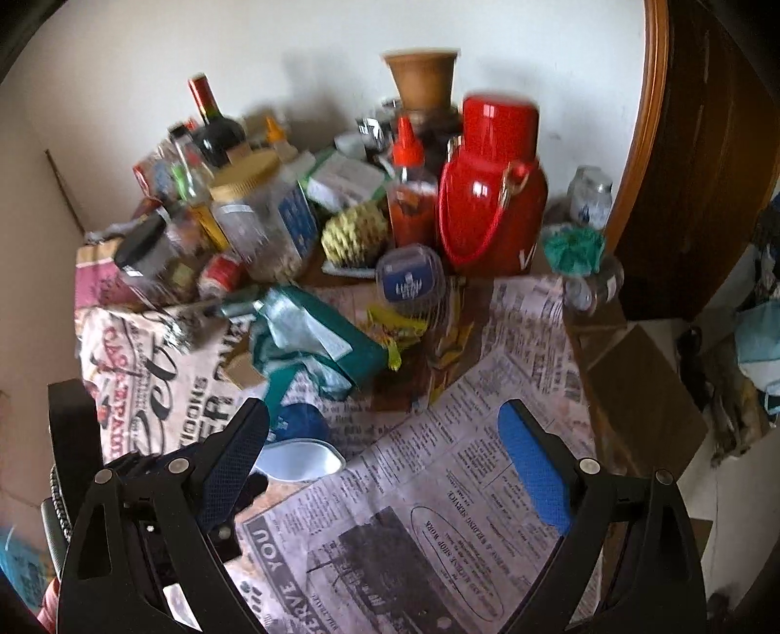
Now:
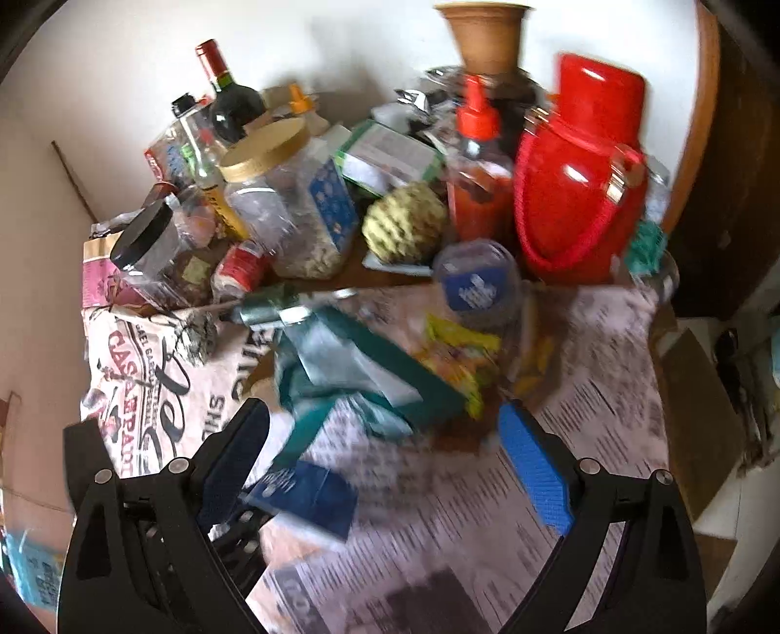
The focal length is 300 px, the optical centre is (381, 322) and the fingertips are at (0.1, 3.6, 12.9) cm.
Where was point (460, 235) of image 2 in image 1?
[397, 242]
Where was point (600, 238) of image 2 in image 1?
[494, 236]
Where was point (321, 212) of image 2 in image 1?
[288, 227]
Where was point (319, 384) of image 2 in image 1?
[283, 347]
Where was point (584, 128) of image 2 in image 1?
[483, 152]
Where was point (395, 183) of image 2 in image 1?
[348, 202]
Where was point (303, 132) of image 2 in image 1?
[275, 162]
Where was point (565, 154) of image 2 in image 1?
[470, 174]
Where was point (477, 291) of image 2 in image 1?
[409, 286]
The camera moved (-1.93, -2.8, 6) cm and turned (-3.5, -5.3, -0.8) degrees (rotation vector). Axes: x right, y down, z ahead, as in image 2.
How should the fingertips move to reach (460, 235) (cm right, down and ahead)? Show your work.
In image 1: (397, 242)
Lens distortion: too large to triangulate
Depth by eye ≈ 23.6 cm
Right of the camera ≈ 6.6 cm
Down from the camera ≈ -7.3 cm
From the fingertips = (right, down, depth) − fingertips = (6.6, -7.3, 23.6) − (0.1, 3.6, 12.9) = (6.5, -10.9, 10.7) cm
If I closed now, would that point be between the fingertips? no
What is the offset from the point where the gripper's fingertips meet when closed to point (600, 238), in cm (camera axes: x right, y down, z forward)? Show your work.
In image 1: (494, 236)
Lens distortion: too large to triangulate
Depth by eye ≈ 14.5 cm
Right of the camera ≈ 13.7 cm
Down from the camera ≈ -5.3 cm
From the fingertips = (right, down, depth) − fingertips = (13.7, -5.3, 14.5) − (0.1, 3.6, 12.9) = (13.6, -8.9, 1.6) cm
If I closed now, would that point be between the fingertips? no
